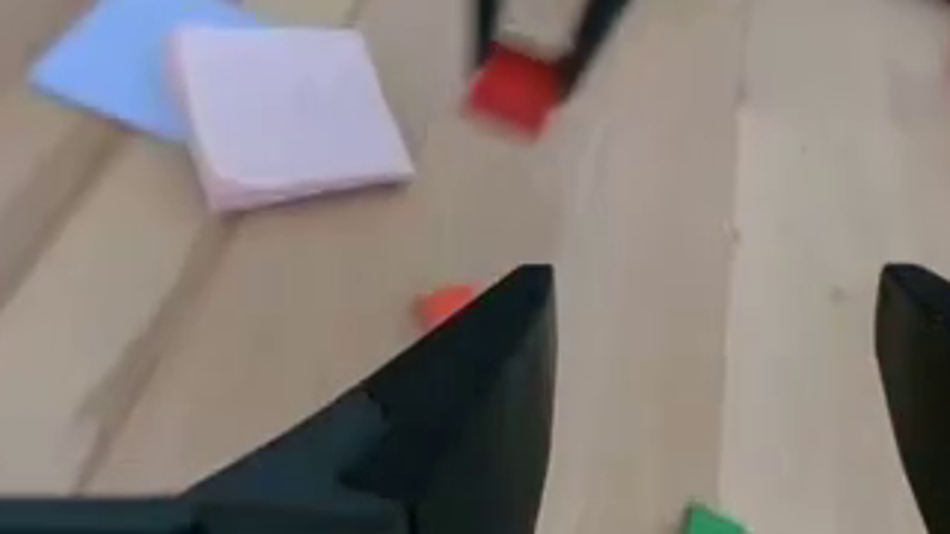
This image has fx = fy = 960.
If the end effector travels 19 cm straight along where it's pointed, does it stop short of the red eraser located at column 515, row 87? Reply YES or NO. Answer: NO
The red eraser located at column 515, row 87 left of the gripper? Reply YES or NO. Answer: YES
